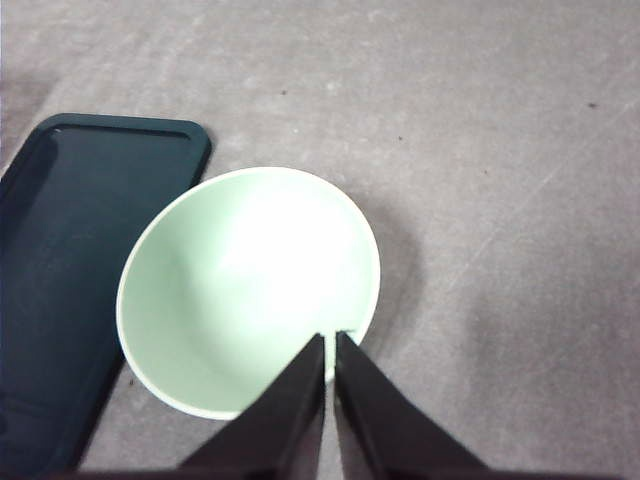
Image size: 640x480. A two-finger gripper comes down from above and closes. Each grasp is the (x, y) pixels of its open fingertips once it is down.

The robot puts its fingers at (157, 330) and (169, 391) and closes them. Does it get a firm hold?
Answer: No

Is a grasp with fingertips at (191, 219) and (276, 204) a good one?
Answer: No

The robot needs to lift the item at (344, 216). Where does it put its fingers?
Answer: [[133, 380], [191, 338]]

